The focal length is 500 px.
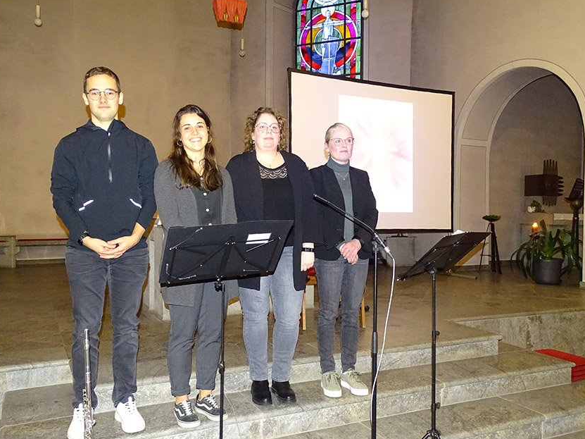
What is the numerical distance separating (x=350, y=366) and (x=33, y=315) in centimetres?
276

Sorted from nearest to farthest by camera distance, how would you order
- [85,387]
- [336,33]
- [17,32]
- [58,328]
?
[85,387] → [58,328] → [17,32] → [336,33]

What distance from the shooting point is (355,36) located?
8936mm

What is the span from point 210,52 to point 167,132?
5.50ft

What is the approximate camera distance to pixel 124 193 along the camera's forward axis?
7.49ft

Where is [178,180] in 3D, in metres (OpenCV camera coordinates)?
(-0.53, -0.18, 2.31)

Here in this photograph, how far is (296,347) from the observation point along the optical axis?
134 inches

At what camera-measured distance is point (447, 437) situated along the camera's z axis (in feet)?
9.01

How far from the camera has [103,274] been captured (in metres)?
2.26

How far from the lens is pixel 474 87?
7.28 m

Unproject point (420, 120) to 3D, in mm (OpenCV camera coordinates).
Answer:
(1457, -1130, 5719)

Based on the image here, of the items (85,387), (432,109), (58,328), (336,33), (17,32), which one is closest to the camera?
(85,387)

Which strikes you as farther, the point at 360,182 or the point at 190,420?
the point at 360,182

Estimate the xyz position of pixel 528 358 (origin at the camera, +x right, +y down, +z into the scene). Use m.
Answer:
(1.78, 1.05, 3.79)

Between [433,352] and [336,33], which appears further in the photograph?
[336,33]

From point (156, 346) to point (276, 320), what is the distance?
3.73 feet

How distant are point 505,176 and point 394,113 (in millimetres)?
3830

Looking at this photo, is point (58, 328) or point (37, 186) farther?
point (37, 186)

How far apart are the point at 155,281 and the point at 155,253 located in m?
0.45

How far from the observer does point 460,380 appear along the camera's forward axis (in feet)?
10.6

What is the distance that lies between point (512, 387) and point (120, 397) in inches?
102

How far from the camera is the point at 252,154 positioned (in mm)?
2550

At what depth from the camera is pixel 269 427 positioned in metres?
2.62
